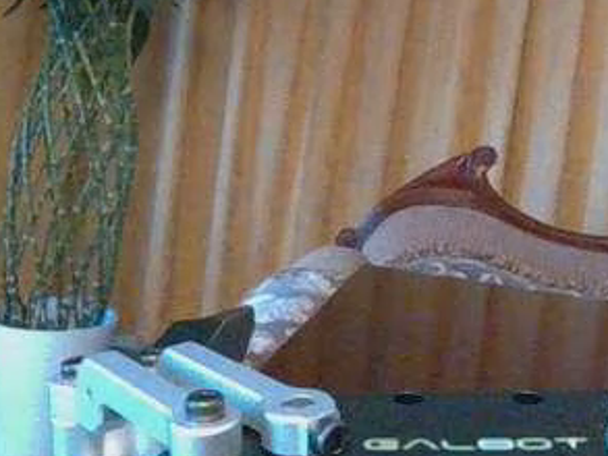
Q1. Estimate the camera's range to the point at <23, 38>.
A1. Looks like 2850 mm.

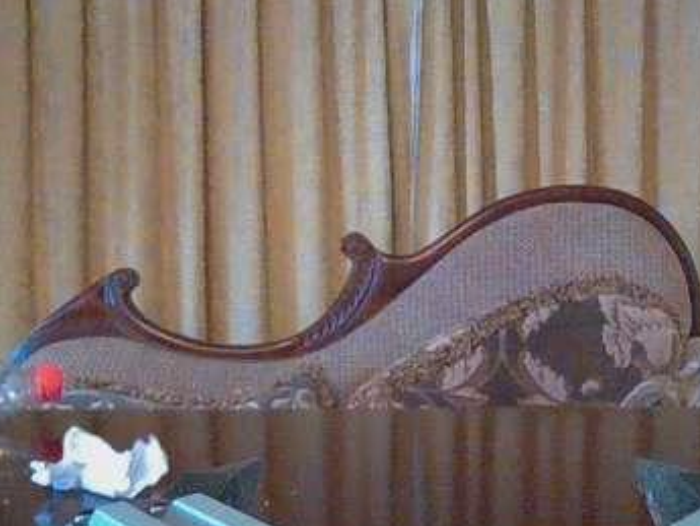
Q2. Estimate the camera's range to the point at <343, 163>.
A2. Looks like 2404 mm.

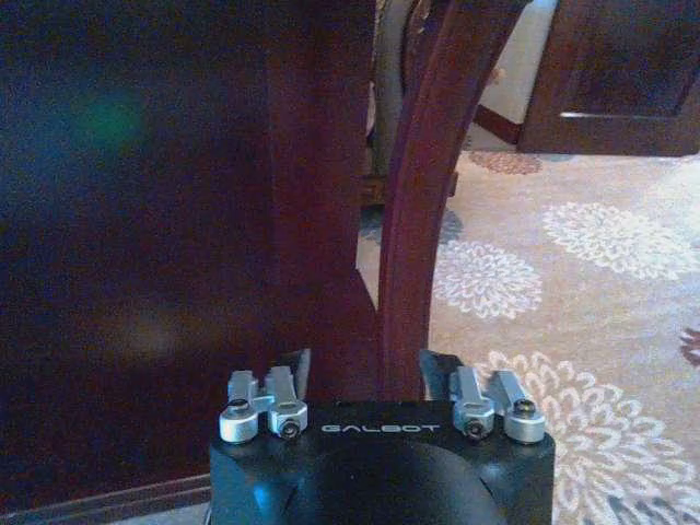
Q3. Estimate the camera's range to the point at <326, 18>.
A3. Looks like 715 mm.

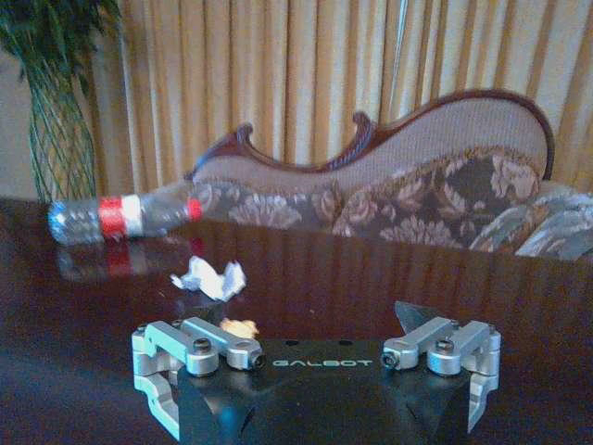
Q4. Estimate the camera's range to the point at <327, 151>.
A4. Looks like 2279 mm.

